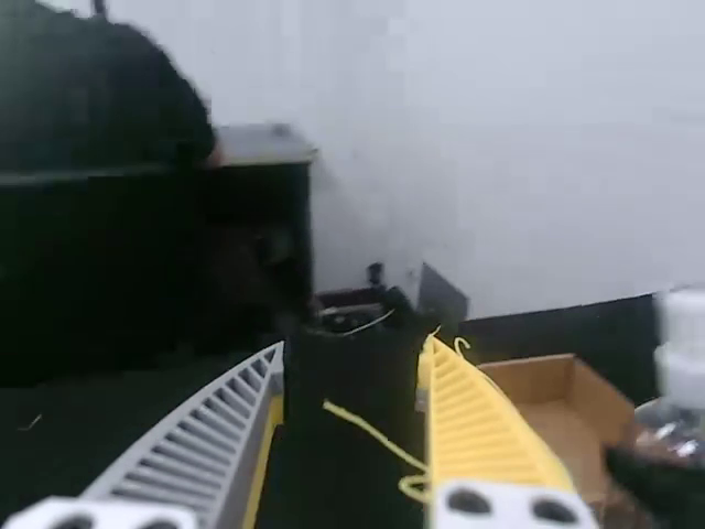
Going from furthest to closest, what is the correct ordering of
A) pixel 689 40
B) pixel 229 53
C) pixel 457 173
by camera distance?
pixel 229 53 → pixel 457 173 → pixel 689 40

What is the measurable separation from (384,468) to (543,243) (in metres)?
0.74

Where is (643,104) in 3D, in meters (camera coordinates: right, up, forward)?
(0.462, 0.236, 0.764)

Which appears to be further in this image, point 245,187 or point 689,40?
point 245,187

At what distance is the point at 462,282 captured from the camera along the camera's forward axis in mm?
1320

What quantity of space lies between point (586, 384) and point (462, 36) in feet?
3.00

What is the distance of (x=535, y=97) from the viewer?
3.163ft

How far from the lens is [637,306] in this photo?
0.68 metres

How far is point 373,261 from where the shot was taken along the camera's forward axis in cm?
182.5

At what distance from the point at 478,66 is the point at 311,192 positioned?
77.7 centimetres

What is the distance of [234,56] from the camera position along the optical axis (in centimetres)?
160.9

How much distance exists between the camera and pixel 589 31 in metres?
0.82

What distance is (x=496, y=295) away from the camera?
1196mm

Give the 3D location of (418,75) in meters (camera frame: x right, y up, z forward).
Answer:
(0.206, 0.487, 1.331)

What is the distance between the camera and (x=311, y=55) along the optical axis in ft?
5.20

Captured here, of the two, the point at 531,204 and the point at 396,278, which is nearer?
the point at 531,204

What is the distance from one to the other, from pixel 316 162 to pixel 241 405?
5.390ft
